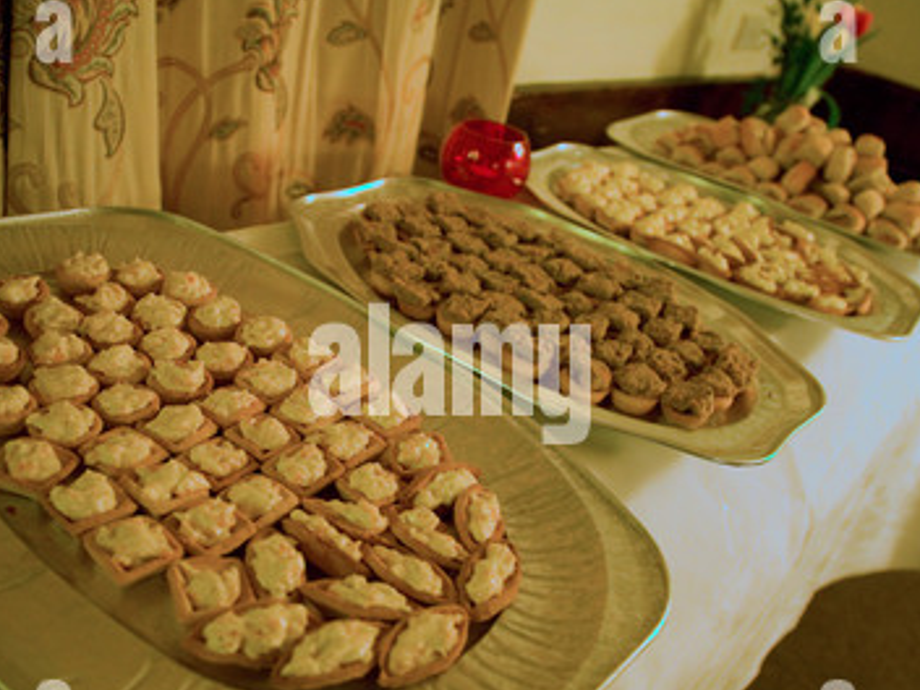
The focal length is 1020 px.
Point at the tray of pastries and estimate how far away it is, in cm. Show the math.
Location: (563, 299)
Endpoints: (301, 199), (808, 419)
Size in pixels = sqrt((808 - 301)**2 + (419 - 199)**2) = 553 px
Actual size ~ 47.0 cm
Distance from the camera = focal length * actual size / size in pixels = 1020 * 47.0 / 553 = 86.7 cm
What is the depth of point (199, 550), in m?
0.58
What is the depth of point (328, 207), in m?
0.93
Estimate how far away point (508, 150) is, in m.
1.03
